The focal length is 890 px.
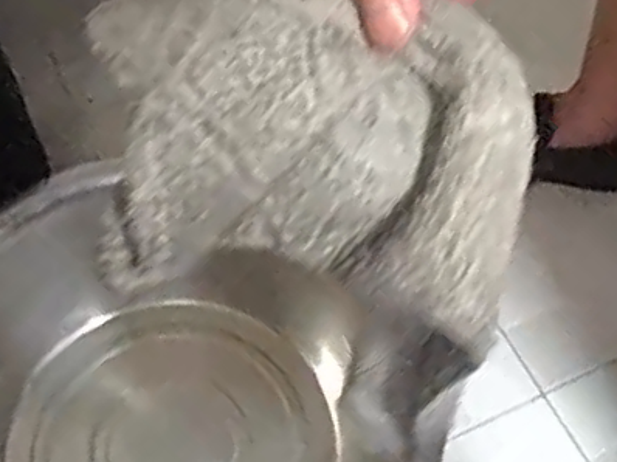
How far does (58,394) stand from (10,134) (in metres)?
0.309

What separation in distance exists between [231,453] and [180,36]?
63.3 cm

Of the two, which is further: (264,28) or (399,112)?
(399,112)

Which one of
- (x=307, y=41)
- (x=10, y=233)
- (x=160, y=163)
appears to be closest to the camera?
(x=160, y=163)

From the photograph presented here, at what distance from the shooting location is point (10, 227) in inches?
31.23

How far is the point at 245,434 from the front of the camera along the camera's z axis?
84.8 centimetres

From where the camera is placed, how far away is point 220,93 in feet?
0.848

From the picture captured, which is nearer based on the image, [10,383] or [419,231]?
[419,231]

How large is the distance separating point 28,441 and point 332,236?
0.590 m

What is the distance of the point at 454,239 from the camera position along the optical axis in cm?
29.3

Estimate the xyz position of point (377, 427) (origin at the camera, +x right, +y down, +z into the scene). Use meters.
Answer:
(0.031, 0.087, 0.394)

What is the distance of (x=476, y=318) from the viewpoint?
0.295 metres

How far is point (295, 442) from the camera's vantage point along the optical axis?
0.843 meters

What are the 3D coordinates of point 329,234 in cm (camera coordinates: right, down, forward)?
(0.7, 0.1, 32.3)

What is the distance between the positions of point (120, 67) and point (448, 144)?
0.110 metres

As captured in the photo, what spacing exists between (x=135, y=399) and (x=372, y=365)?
0.532 meters

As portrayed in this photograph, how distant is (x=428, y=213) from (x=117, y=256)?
0.103 metres

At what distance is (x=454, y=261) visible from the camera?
292 mm

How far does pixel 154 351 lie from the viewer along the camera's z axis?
88.5 centimetres

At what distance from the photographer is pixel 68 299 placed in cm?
84.6

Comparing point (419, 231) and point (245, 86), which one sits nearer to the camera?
point (245, 86)

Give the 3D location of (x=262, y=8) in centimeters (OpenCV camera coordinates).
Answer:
(-1.4, -6.8, 27.5)

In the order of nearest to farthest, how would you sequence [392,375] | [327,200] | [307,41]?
[307,41] < [327,200] < [392,375]
